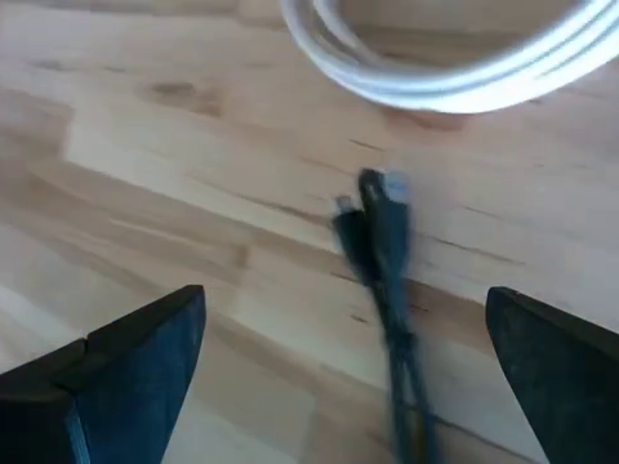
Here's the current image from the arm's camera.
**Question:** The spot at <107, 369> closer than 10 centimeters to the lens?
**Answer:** yep

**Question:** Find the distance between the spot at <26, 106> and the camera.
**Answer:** 28.3 centimeters

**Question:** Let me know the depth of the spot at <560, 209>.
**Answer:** 14.1 centimeters

